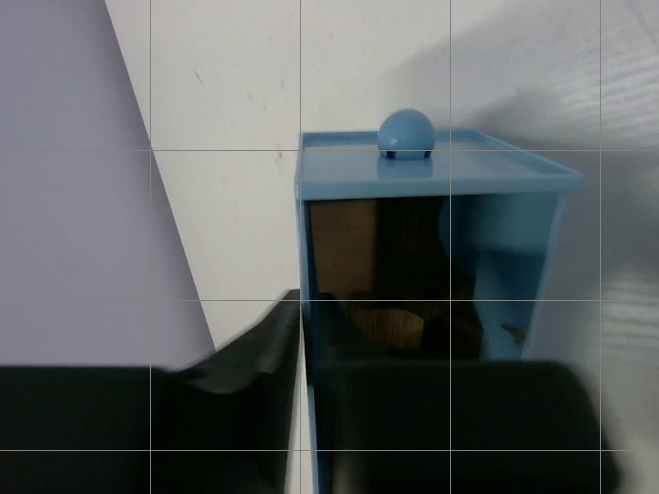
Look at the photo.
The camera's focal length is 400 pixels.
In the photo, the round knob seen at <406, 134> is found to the right of the gripper.
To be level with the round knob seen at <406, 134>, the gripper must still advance 29 mm.
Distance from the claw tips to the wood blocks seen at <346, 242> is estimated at 26 mm.
